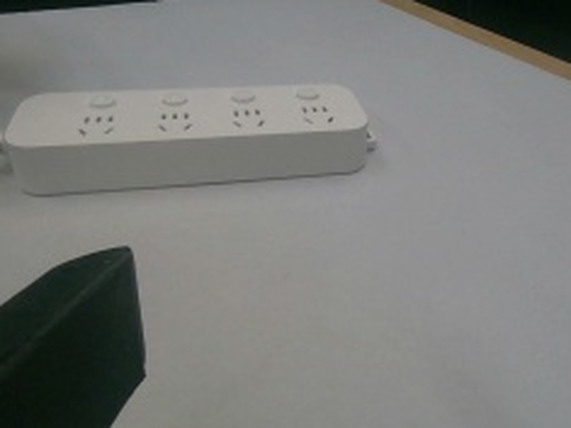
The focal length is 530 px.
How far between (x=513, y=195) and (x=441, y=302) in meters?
0.112

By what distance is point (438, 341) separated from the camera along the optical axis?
21.9 centimetres

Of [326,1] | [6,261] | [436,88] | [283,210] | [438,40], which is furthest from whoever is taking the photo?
[326,1]

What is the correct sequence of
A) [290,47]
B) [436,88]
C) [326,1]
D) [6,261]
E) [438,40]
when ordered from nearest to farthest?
[6,261] < [436,88] < [290,47] < [438,40] < [326,1]

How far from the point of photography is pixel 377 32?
551mm

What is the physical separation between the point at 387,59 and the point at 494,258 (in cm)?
28.2

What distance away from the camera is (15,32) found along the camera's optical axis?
49.8 cm

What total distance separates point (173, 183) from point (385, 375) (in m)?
0.167

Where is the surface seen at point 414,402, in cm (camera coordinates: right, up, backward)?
(4.9, -7.2, -19.4)

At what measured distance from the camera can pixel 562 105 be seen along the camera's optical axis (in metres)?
0.422

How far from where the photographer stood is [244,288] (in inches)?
9.61

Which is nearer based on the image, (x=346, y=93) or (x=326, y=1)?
(x=346, y=93)

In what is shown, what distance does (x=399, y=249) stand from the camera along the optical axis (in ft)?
0.881

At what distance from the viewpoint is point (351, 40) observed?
0.527m

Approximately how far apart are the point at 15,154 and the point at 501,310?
255mm

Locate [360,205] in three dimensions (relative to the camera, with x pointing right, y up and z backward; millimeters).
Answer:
(43, 5, -299)

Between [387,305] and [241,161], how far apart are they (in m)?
0.124

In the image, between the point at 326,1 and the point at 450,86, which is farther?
the point at 326,1

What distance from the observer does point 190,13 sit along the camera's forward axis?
57.1 centimetres

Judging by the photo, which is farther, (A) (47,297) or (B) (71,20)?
(B) (71,20)

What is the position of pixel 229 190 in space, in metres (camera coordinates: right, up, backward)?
(-0.031, 0.013, -0.308)

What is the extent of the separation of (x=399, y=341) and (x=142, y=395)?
0.104 metres

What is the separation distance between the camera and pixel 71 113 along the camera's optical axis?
31.5cm
